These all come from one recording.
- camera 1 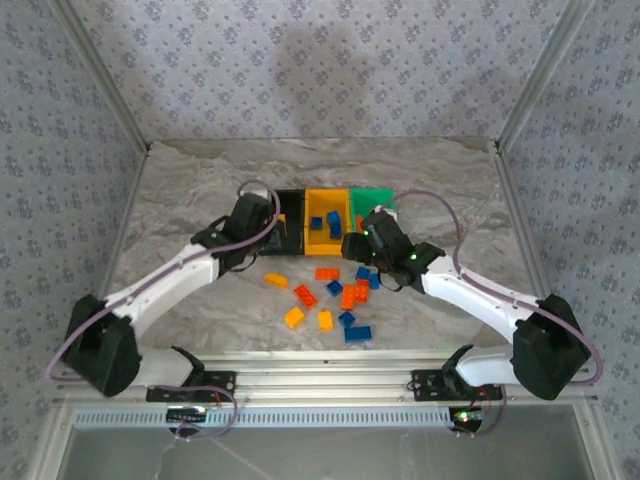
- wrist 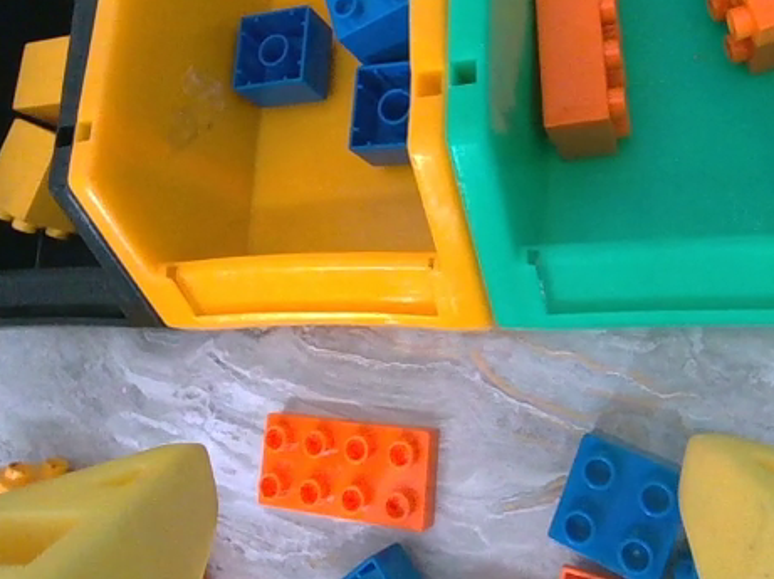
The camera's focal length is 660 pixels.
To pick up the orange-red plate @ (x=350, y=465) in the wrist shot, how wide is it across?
~3.1 cm
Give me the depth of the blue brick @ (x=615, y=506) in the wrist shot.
~18.1 cm
